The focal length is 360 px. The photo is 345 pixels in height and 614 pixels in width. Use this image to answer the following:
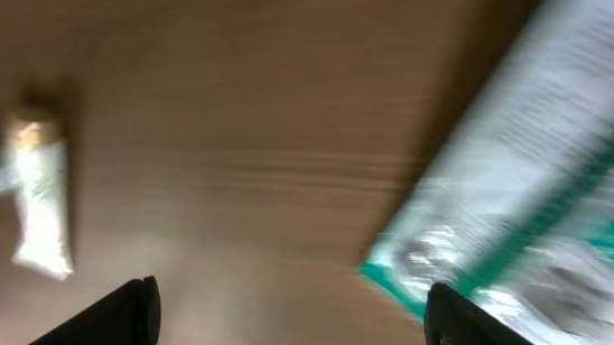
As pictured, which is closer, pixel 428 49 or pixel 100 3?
pixel 428 49

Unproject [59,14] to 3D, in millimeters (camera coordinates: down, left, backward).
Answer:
(-164, 256, -356)

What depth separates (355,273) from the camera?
0.30 metres

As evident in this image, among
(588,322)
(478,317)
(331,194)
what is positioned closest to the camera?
(478,317)

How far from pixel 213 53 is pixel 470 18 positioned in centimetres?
19.4

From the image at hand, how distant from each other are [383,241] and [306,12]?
181 mm

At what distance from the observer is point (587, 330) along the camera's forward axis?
0.22 meters

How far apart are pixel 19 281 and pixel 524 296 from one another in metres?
0.63

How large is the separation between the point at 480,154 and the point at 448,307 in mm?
156

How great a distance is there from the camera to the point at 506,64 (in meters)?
0.23

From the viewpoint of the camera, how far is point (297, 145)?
0.965 feet

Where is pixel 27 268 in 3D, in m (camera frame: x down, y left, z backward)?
(0.138, 0.402, -0.494)

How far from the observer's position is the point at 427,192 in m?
0.25

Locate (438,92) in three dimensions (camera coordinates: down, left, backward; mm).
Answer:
(-54, -87, -248)

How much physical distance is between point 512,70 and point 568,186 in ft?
0.23

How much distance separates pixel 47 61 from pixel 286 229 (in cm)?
32.5

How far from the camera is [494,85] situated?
0.23m

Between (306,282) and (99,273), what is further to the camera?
(99,273)

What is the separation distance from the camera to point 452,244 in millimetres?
244

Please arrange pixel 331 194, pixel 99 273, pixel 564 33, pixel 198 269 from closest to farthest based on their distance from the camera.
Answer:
1. pixel 564 33
2. pixel 331 194
3. pixel 198 269
4. pixel 99 273

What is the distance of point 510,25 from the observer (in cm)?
22.5

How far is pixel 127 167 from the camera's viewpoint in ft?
1.22

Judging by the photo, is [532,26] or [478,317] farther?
[532,26]
